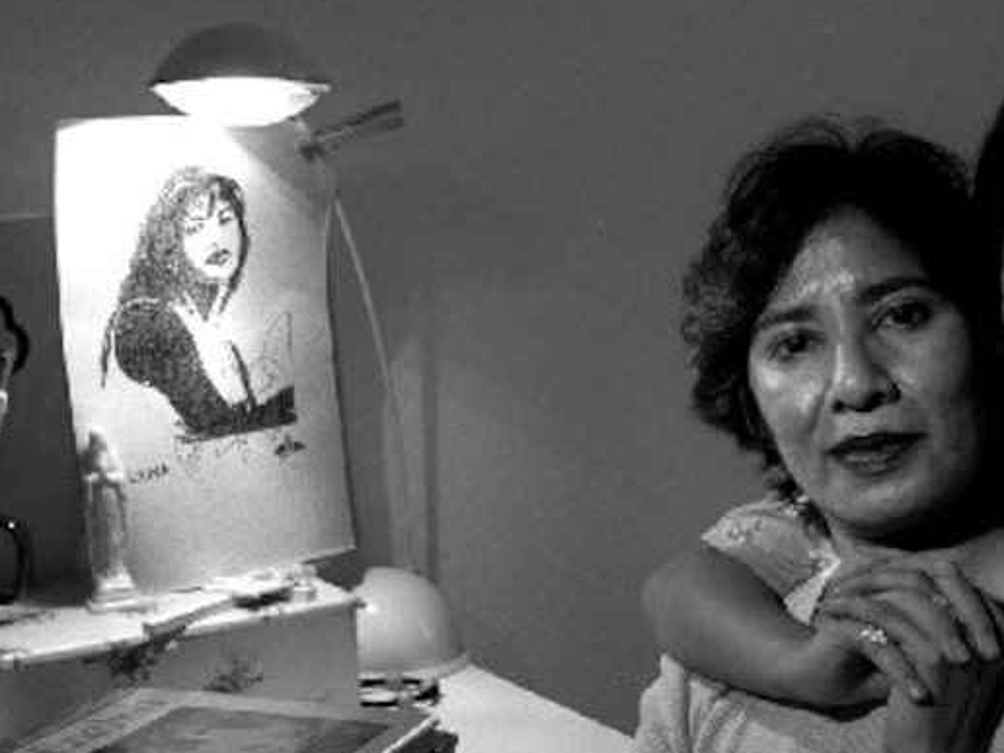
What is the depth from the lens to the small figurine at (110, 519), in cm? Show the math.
Edge pixels: (101, 430), (114, 609)
Physical span across the view ≈ 15.1 cm
Span in the image = √((114 − 101)² + (609 − 430)²) = 179 px
Focal length ≈ 1550 px
Distance from the camera = focal length × physical span / span in the image = 1550 × 15.1 / 179 = 130.8 cm
